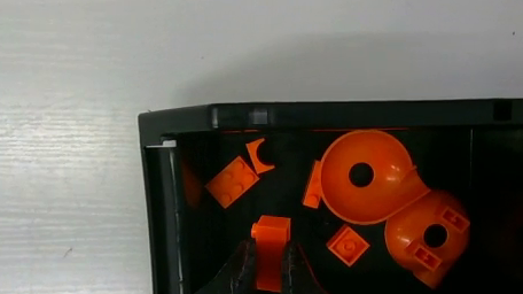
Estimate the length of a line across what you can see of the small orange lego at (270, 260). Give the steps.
Physical size ≈ 2.4 cm
Edge pixels: (270, 216), (270, 291)
Apparent size = 291 - 216 = 75 px
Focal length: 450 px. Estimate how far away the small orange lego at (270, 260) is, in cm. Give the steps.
Depth = focal length × physical size / apparent size = 450 × 2.4 / 75 = 14.4 cm
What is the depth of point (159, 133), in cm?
19.2
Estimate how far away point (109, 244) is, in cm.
24.2
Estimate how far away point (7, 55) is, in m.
0.226
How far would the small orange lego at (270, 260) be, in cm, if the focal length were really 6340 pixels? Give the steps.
Depth = focal length × physical size / apparent size = 6340 × 2.4 / 75 = 202.9 cm
